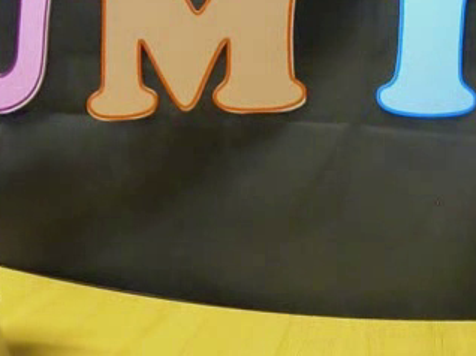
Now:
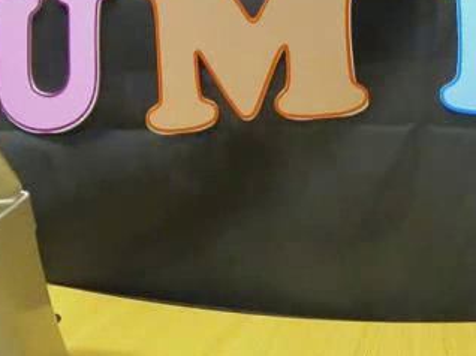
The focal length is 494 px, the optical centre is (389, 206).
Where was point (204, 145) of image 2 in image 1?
[143, 133]
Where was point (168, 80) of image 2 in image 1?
[111, 66]
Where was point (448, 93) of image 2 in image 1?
[385, 94]
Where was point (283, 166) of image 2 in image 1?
[219, 158]
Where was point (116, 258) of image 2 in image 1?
[52, 242]
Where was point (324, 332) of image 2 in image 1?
[251, 323]
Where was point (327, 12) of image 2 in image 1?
[271, 8]
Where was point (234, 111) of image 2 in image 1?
[172, 101]
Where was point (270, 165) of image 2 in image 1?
[206, 156]
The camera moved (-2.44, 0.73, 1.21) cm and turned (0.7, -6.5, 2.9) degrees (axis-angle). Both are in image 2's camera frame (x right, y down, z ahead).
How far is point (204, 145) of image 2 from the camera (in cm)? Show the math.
In image 1: (143, 133)
Lens distortion: too large to triangulate
Estimated depth ~ 73.2 cm
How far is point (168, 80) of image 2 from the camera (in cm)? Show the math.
In image 1: (111, 66)
Lens distortion: too large to triangulate
Estimated depth ~ 70.3 cm
